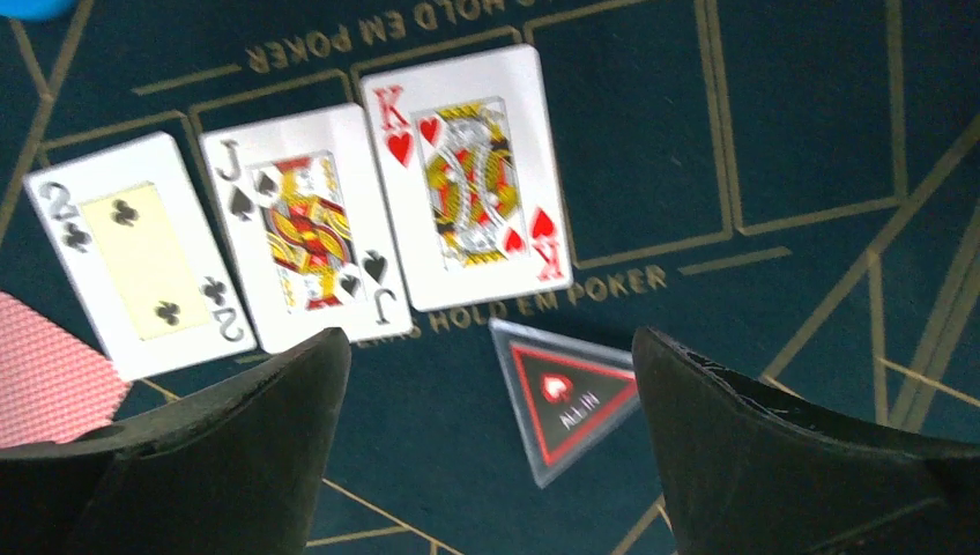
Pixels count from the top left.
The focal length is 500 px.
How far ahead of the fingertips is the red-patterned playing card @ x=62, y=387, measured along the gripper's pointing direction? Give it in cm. 1.7 centimetres.
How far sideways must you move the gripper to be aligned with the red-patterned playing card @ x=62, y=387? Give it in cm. 18.2 centimetres to the left.
